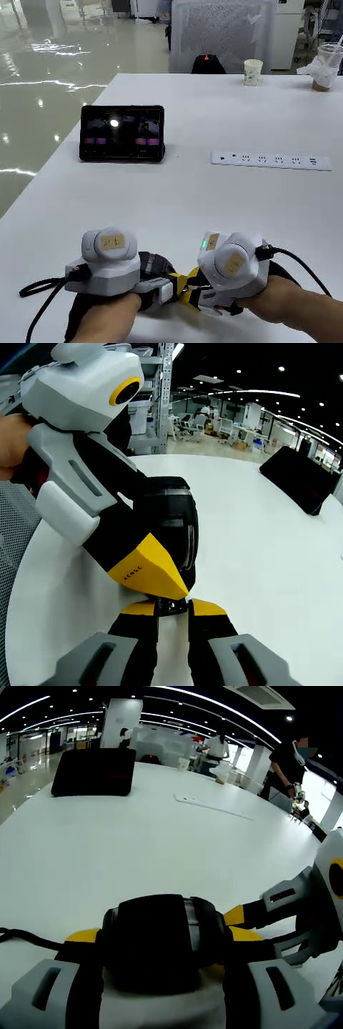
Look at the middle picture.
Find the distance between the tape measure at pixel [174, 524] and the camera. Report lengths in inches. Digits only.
3.6

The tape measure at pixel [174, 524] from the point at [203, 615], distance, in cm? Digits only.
5.9

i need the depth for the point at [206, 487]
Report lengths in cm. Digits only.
29.6

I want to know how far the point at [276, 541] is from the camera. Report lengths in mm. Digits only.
189

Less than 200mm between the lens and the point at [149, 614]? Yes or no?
Yes.

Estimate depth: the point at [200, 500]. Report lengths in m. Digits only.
0.259

